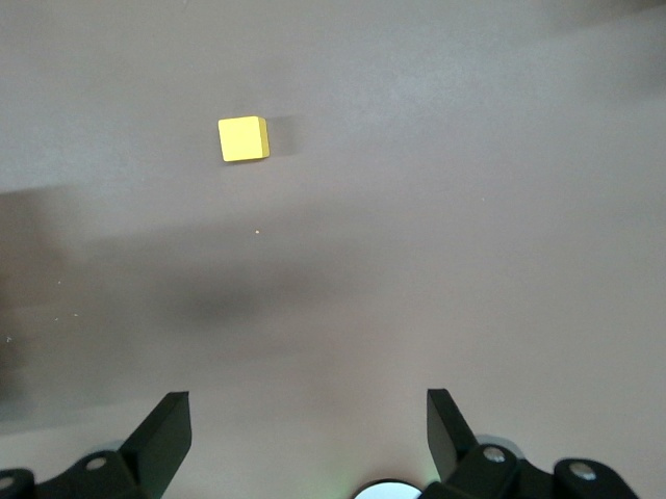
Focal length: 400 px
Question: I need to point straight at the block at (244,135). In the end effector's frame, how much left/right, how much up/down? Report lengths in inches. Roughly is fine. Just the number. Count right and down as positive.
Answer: -4, -6

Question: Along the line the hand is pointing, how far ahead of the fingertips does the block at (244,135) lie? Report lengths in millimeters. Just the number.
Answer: 333

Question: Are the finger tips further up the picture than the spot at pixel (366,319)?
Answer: no

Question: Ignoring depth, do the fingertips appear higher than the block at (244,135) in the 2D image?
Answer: no

